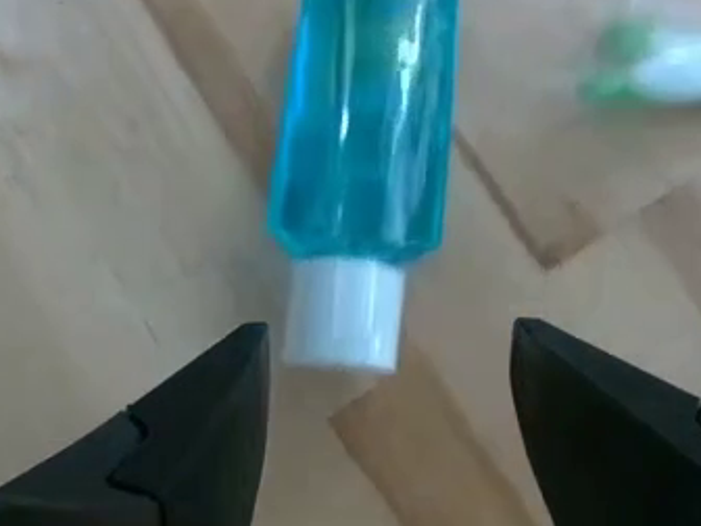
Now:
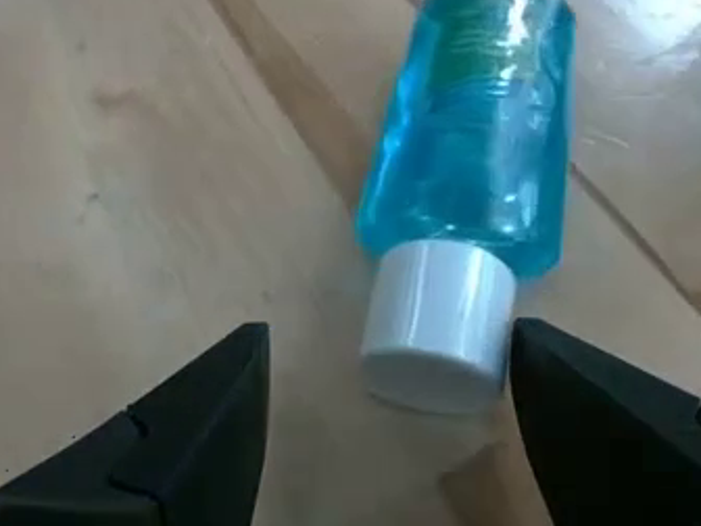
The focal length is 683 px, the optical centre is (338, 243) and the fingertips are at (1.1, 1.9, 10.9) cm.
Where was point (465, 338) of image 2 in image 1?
[374, 347]
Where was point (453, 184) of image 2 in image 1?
[357, 201]
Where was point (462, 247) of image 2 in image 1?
[364, 264]
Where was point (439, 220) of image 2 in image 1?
[345, 235]
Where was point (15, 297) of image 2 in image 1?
out of view
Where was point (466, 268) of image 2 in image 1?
[369, 285]
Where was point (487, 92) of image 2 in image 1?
[386, 104]
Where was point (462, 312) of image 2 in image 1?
[369, 325]
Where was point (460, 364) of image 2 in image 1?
[371, 369]
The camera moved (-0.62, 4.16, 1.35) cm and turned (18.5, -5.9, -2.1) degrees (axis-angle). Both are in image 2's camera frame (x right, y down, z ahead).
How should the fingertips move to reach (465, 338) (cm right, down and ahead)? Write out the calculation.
In image 1: (374, 347)
Lens distortion: small
Without the rotation = (374, 347) rotated by (-18.5, 5.9, 2.1) degrees = (445, 599)
Shift in y = 599 − 338 = 261 px
Pixels from centre = 599 − 243 = 356 px
Depth = (focal length × move down − pixels from centre × move ahead) ÷ shift = (683 × 4.16 − 356 × 1.35) ÷ 261 = (2841.28 − 480.6) ÷ 261 = 2360.68 ÷ 261 = 9.0 cm
Right of the camera = (x − centre x) × depth ÷ focal length = (465 − 338) × 9.0 ÷ 683 = 1.7 cm
Down from the camera = (y − centre y) × depth ÷ focal length = (338 − 243) × 9.0 ÷ 683 = 1.3 cm
Offset = (right, down, depth) − fingertips = (1.7, 1.3, 9.0) − (1.1, 1.9, 10.9) = (0.6, -0.6, -1.9) cm
Between the fingers? maybe
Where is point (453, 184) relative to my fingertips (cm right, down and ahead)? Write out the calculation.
In image 1: (357, 201)
Lens distortion: small
Without the rotation = (357, 201) rotated by (-18.5, 5.9, 2.1) degrees = (428, 429)
Shift in y = 429 − 184 = 245 px
Pixels from centre = 429 − 243 = 186 px
Depth = (focal length × move down − pixels from centre × move ahead) ÷ shift = (683 × 4.16 − 186 × 1.35) ÷ 245 = (2841.28 − 251.1) ÷ 245 = 2590.18 ÷ 245 = 10.6 cm
Right of the camera = (x − centre x) × depth ÷ focal length = (453 − 338) × 10.6 ÷ 683 = 1.8 cm
Down from the camera = (y − centre y) × depth ÷ focal length = (184 − 243) × 10.6 ÷ 683 = -0.9 cm
Offset = (right, down, depth) − fingertips = (1.8, -0.9, 10.6) − (1.1, 1.9, 10.9) = (0.7, -2.8, -0.3) cm
Between the fingers? no
